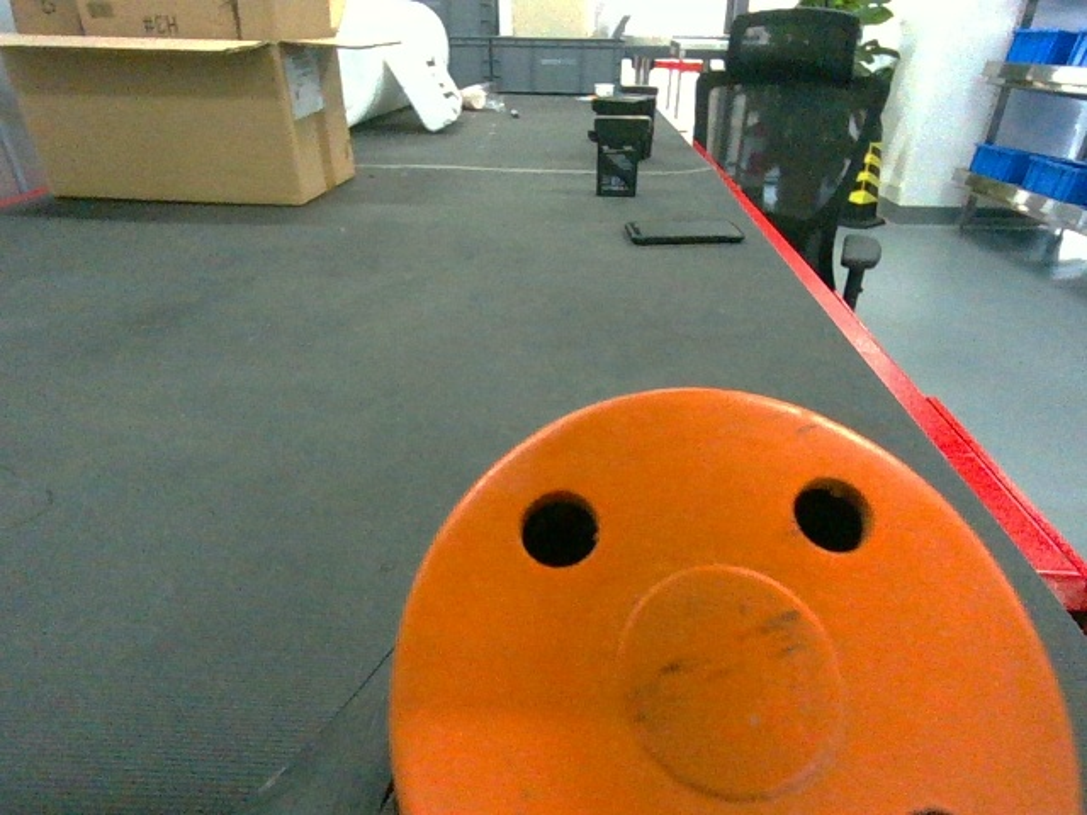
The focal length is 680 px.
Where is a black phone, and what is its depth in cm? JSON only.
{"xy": [647, 233], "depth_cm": 100.3}
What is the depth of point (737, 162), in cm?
189.1
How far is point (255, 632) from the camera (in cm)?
36.6
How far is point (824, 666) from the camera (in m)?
0.075
